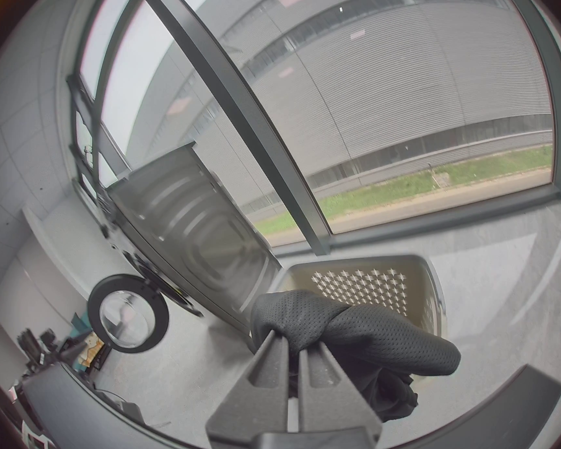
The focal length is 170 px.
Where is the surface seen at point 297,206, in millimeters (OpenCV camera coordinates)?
(76, -80, 762)

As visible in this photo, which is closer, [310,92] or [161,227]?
[161,227]

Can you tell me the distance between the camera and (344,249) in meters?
0.888

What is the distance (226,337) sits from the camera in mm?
833

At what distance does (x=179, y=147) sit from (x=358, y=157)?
71.2cm

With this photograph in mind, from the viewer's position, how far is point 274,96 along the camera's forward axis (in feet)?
1.980

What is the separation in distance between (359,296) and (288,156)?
65.5 centimetres

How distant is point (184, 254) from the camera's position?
1.613ft

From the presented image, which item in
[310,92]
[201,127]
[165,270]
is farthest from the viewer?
[201,127]

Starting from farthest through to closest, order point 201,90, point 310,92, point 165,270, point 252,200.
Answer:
point 252,200 → point 201,90 → point 310,92 → point 165,270

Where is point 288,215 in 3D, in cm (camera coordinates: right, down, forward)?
(5.0, -5.7, 101.0)

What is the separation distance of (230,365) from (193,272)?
57.3 centimetres

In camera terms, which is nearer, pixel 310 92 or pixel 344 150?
pixel 310 92

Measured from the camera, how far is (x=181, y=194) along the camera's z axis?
1.736ft

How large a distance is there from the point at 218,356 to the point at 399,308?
36.08 inches

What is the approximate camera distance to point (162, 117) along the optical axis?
814mm

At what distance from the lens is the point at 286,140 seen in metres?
0.728

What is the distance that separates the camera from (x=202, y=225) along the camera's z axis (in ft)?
1.866

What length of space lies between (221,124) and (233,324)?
901mm

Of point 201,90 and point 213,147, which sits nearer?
point 201,90

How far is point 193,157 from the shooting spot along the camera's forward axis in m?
0.588

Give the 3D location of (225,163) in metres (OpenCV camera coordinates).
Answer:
(-0.311, -0.350, 0.916)

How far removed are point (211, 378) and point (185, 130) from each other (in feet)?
4.457
